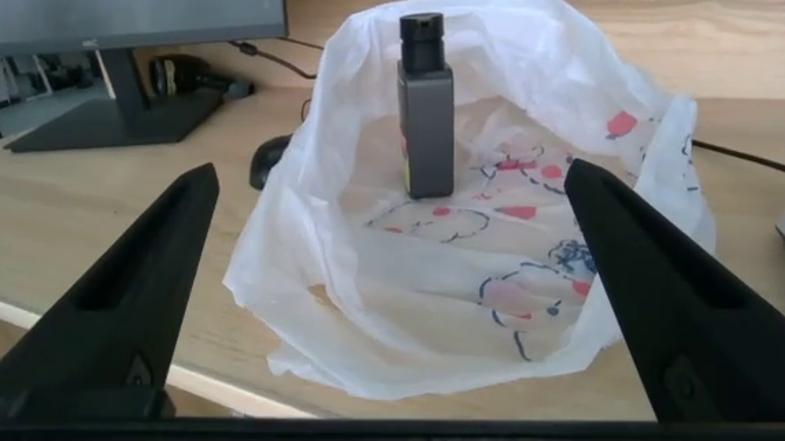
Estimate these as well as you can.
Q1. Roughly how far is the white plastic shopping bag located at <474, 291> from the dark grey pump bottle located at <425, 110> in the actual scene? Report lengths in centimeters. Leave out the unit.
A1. 14.2

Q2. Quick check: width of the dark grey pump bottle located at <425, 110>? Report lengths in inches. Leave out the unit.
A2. 1.5

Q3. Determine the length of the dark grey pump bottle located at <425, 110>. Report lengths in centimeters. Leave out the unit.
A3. 14.0

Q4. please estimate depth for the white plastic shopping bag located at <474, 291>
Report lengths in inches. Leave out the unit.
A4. 10.2

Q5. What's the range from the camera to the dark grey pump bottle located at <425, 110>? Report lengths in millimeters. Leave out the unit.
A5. 336

